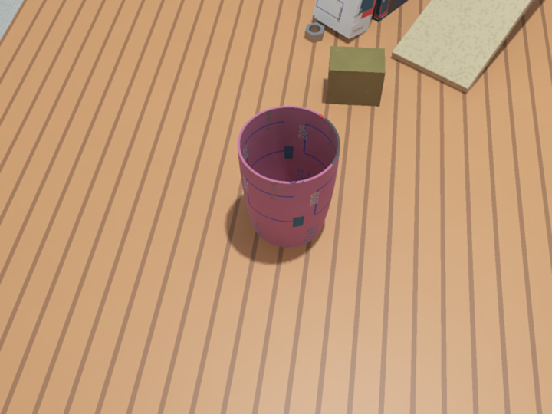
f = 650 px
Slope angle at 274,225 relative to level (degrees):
85
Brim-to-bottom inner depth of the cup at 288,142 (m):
0.078
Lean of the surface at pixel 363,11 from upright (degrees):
0
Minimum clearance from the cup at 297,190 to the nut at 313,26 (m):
0.162
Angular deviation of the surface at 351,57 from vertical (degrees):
90
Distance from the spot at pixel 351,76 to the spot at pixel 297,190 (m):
0.156
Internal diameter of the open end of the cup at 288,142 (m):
0.061
